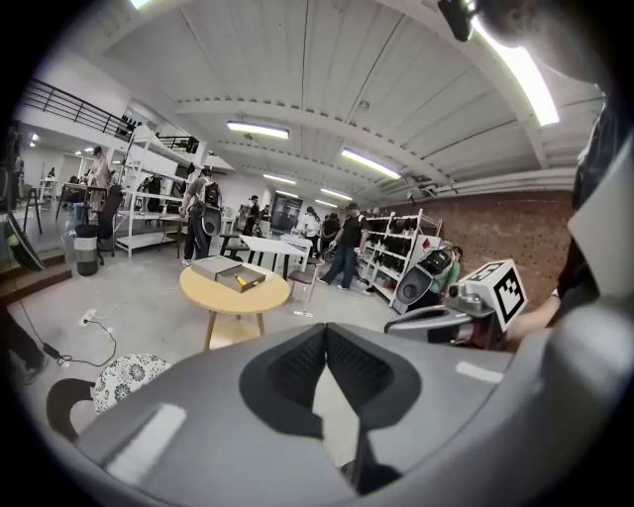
The camera sees the table seen at <231, 292> at a depth of 2 ft.
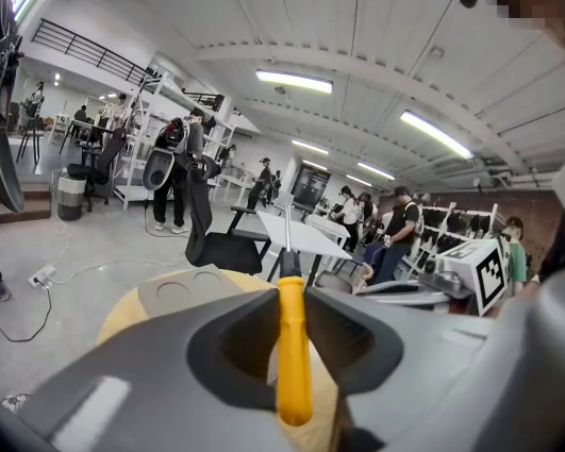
The camera sees the spot at pixel <383, 252> at a depth of 7 ft.
